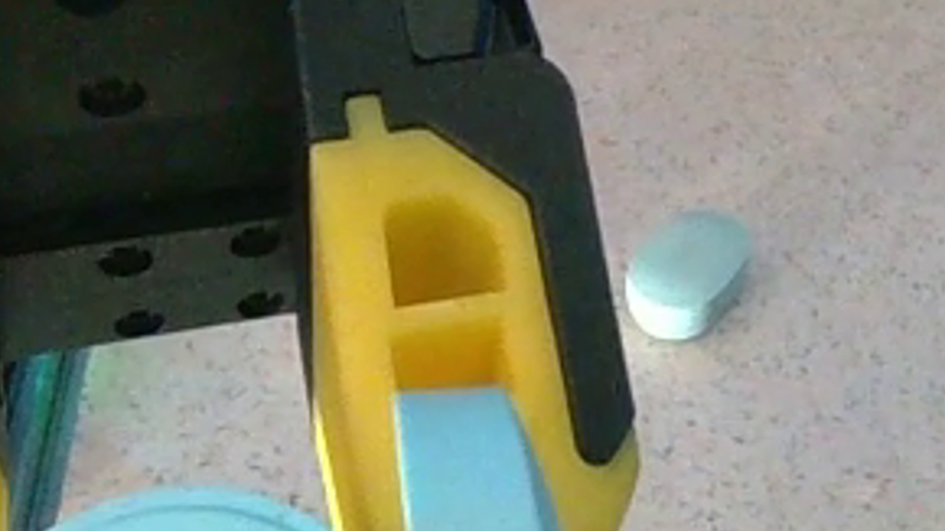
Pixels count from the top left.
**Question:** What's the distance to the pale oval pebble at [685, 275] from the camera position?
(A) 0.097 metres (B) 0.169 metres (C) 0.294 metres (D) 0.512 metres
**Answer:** (D) 0.512 metres

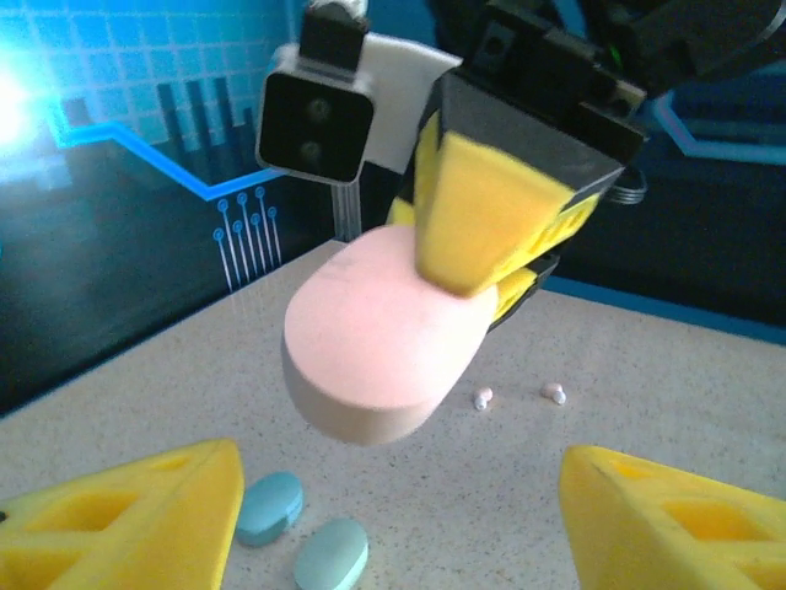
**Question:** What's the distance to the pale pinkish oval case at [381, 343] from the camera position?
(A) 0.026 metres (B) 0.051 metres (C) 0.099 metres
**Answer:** (C) 0.099 metres

